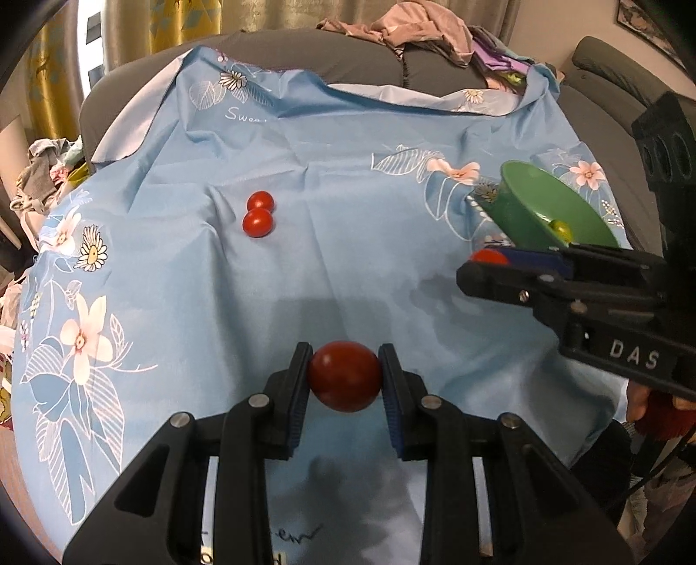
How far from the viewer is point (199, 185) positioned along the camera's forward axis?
9.17 inches

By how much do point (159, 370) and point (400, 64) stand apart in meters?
0.728

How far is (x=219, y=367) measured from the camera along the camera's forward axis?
0.469 feet

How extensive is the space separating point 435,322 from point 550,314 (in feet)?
0.443

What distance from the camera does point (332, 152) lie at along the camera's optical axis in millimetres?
332

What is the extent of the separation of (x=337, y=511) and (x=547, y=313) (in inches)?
5.49

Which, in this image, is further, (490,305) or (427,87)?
(427,87)

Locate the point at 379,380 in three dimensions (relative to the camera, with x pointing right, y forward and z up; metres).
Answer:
(0.012, 0.101, -0.038)

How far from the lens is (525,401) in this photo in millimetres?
160

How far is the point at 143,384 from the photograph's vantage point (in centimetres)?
14.5

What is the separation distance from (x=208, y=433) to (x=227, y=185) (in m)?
0.257

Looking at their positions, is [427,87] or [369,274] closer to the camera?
[369,274]

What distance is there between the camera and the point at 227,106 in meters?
0.389

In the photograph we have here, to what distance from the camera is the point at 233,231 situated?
0.245 meters

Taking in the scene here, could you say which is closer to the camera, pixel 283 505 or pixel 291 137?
pixel 283 505

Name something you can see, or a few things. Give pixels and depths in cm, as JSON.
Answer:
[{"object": "grey sofa", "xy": [357, 56], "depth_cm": 43.2}, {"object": "blue flowered cloth", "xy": [348, 184], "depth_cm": 29.7}, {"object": "red tomato", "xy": [345, 376], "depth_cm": 9.5}, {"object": "green bowl", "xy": [521, 205], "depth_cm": 21.0}]

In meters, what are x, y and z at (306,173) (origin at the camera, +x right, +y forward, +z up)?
(-0.047, 0.280, 0.125)

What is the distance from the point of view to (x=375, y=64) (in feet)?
1.487
